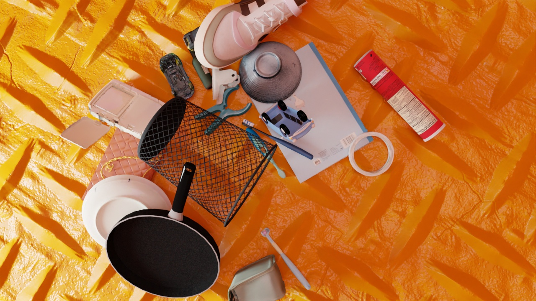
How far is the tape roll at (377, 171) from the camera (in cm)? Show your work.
Edge pixels: (348, 154), (394, 154)
Real size across the view ≈ 9.6 cm
Apparent size = 394 - 348 = 46 px
Focal length ≈ 380 px
Depth = focal length · real size / apparent size = 380 · 9.6 / 46 = 79.3 cm
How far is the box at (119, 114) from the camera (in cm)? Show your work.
Edge pixels: (136, 88), (83, 148)
Real size across the view ≈ 16.3 cm
Apparent size = √((136 - 83)² + (148 - 88)²) = 80 px
Depth = focal length · real size / apparent size = 380 · 16.3 / 80 = 77.4 cm
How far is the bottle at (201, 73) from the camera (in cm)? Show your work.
Edge pixels: (191, 50), (211, 88)
Real size across the view ≈ 9.3 cm
Apparent size = √((211 - 191)² + (88 - 50)²) = 43 px
Depth = focal length · real size / apparent size = 380 · 9.3 / 43 = 82.2 cm
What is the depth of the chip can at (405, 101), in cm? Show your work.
Edge pixels: (360, 57), (436, 134)
Real size across the view ≈ 22.4 cm
Apparent size = √((436 - 360)² + (134 - 57)²) = 108 px
Depth = focal length · real size / apparent size = 380 · 22.4 / 108 = 78.8 cm
